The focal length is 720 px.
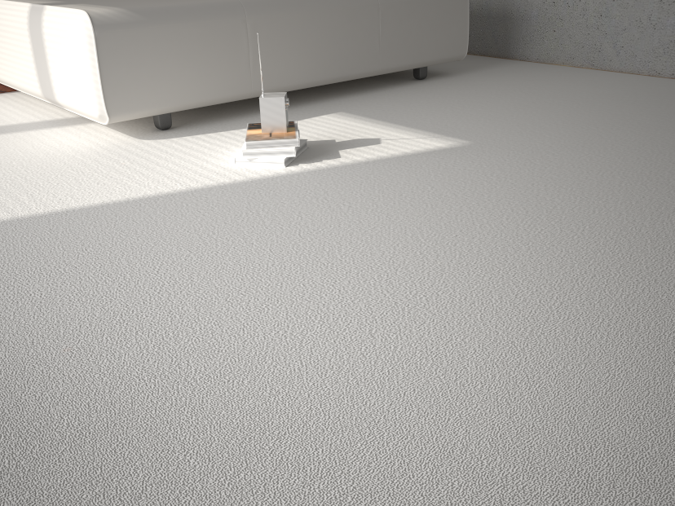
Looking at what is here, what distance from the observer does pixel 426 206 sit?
2090 mm

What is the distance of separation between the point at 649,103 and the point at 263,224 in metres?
2.13

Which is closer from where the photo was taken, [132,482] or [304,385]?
[132,482]

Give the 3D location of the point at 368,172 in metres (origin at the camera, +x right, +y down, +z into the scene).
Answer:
(0.11, -0.27, 2.42)

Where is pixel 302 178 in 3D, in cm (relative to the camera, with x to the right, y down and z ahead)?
(-11, -25, 239)

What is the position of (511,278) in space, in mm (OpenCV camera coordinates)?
(397, 57, 1638)

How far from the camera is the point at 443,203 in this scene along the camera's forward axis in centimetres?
211

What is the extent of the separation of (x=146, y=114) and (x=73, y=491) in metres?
2.10

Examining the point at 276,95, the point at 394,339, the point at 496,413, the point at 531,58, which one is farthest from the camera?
the point at 531,58

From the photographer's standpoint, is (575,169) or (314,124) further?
(314,124)

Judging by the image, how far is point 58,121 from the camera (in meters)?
3.33

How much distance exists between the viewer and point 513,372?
1.29 metres

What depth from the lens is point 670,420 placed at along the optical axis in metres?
1.15

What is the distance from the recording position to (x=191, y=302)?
1598mm

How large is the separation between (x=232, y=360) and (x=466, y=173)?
1.25 metres

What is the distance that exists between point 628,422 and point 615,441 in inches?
2.2

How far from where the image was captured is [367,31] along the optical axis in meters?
3.50

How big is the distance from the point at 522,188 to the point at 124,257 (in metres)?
1.19

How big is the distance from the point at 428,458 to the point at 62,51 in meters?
2.48

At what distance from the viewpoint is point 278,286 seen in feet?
5.42

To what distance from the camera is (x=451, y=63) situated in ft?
14.7

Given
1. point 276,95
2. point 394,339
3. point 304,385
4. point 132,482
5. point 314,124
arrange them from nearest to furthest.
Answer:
point 132,482 → point 304,385 → point 394,339 → point 276,95 → point 314,124

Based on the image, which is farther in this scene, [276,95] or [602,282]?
[276,95]
